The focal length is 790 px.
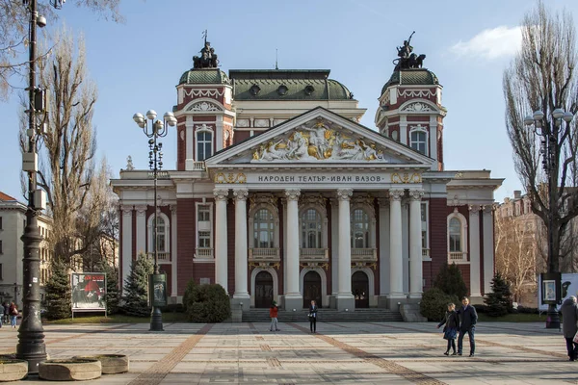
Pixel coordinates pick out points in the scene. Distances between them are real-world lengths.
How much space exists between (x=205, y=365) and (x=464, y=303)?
28.3 feet

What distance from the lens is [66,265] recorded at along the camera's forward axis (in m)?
52.6

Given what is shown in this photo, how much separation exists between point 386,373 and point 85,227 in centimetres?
4934

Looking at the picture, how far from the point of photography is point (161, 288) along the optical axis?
39.2 m

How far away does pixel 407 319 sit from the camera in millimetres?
52156

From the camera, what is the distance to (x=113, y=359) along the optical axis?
19109 millimetres

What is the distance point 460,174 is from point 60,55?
105 ft

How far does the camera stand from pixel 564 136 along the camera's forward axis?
1999 inches

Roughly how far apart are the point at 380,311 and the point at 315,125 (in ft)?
44.6

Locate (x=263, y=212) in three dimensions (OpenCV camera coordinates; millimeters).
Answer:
(-1919, 1485, 59625)

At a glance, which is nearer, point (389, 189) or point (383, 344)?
point (383, 344)

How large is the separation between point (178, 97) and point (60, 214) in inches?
586

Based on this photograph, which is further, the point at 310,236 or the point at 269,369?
the point at 310,236

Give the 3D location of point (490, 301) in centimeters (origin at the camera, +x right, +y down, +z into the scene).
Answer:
(1346, 729, 5288)

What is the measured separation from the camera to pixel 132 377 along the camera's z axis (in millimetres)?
18406

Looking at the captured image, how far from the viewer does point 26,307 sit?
18.9 metres

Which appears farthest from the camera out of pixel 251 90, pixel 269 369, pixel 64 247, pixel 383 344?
pixel 251 90

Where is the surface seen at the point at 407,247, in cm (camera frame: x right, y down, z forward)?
(875, 411, 5878)

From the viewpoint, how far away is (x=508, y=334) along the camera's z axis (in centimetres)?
3572

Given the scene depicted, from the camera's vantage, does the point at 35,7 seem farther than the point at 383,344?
No

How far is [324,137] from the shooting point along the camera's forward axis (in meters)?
55.5

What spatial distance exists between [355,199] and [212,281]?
1233 cm

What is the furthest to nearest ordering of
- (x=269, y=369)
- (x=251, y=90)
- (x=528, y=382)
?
(x=251, y=90) > (x=269, y=369) > (x=528, y=382)
